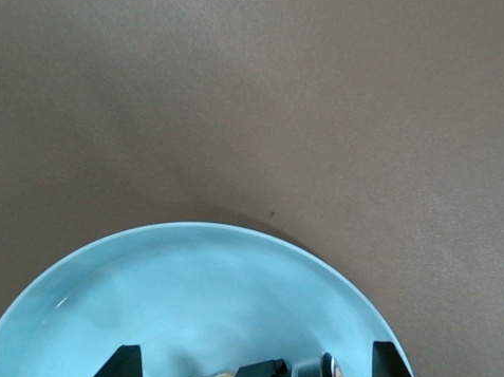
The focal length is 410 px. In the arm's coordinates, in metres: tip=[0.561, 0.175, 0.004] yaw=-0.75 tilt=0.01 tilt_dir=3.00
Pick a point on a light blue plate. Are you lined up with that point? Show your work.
Light blue plate: at (211, 298)
Spot straight below the gripper: (261, 339)
Error right in the image ≈ -0.021 m
Error up in the image ≈ 0.019 m
Image right, in the arm's axes = (cos(yaw), sin(yaw)) = (cos(-0.75), sin(-0.75)) = (0.732, -0.682)
Image up, in the arm's axes = (-sin(yaw), cos(yaw)) = (0.682, 0.732)
Move = error right × image right + error up × image up = -0.021 × (0.732, -0.682) + 0.019 × (0.682, 0.732) = (-0.002, 0.028) m
Goal = tip + move = (0.561, 0.175) + (-0.002, 0.028) = (0.559, 0.203) m
Length of the move = √((-0.002)² + 0.028²) = 0.028 m
Lined up (within 0.02 m)? 0.028 ≥ 0.02, so no
